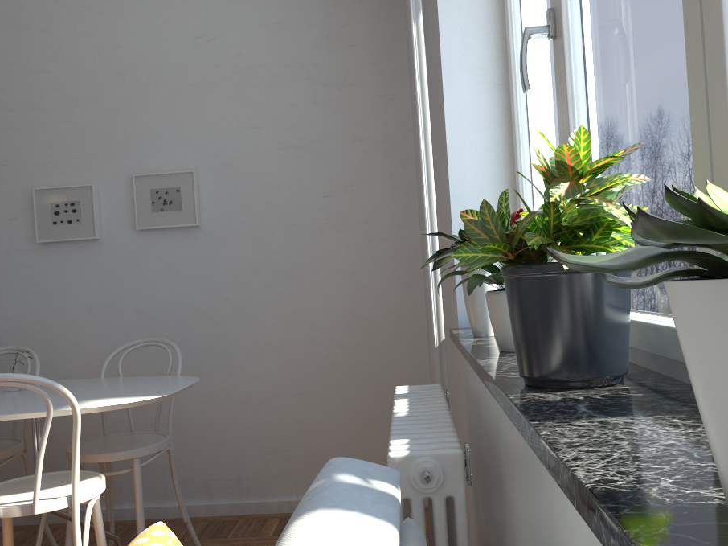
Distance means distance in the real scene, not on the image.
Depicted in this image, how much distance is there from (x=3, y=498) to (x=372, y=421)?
1735 mm

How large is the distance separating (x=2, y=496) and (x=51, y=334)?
58.6 inches

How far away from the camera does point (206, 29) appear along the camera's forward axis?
11.7 ft

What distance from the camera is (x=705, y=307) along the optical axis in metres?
0.41

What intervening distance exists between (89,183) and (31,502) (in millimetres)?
1877

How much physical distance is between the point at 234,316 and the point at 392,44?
155 cm

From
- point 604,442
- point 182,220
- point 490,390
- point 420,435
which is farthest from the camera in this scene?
point 182,220

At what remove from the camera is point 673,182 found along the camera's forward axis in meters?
1.09

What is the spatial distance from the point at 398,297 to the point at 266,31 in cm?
147

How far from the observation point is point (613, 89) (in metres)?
1.37

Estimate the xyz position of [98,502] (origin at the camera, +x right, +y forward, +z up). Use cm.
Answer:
(-90, 241, -78)

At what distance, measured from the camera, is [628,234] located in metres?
1.18

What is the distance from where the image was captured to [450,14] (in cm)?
239

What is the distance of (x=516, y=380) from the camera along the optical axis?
1137mm

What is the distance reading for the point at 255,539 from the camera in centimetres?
316

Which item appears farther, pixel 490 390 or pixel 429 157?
pixel 429 157

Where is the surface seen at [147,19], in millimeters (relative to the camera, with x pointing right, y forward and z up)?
(-1082, 3581, 1265)

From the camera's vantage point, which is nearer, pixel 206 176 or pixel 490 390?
pixel 490 390

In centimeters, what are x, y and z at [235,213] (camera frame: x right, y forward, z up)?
(-64, 355, 30)

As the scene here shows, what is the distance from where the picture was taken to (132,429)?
10.3 feet

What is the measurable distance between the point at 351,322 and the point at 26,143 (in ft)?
6.14

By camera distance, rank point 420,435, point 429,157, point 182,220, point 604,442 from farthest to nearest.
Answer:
point 182,220 > point 429,157 > point 420,435 > point 604,442

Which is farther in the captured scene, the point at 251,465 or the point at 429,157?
the point at 251,465
